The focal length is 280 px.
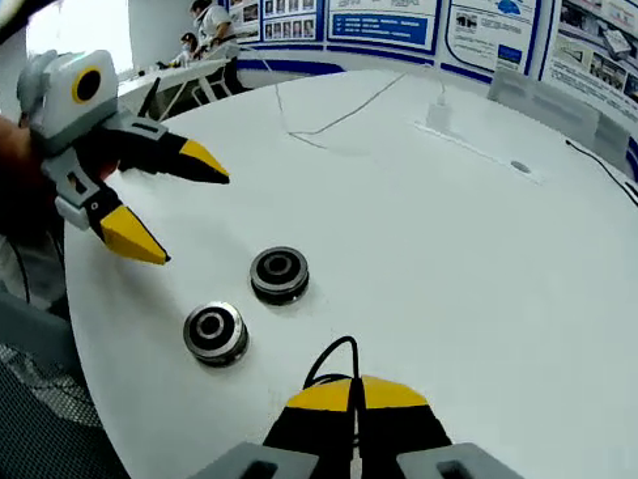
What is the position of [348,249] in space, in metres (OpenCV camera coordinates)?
(0.025, 0.008, 0.231)

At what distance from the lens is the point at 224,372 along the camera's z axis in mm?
154

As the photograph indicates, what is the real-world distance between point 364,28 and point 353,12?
205 millimetres

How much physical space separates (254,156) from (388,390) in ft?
1.13

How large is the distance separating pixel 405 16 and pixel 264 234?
92.98 inches

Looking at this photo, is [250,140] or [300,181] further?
[250,140]

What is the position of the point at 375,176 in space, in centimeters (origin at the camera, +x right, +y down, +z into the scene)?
(6.7, -7.6, 32.0)

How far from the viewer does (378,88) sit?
680 millimetres

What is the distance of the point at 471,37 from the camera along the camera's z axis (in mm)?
1384

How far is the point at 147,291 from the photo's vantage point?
0.20 metres

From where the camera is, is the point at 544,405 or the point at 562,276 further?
the point at 562,276

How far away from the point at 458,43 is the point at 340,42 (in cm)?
115.6

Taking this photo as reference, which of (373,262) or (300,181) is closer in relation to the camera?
(373,262)

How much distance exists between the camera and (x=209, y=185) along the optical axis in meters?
0.31

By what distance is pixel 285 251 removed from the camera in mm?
202

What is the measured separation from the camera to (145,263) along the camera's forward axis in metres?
0.22

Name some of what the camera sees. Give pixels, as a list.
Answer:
- thin black rubber ring (334, 344)

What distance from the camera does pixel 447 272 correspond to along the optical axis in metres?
0.21
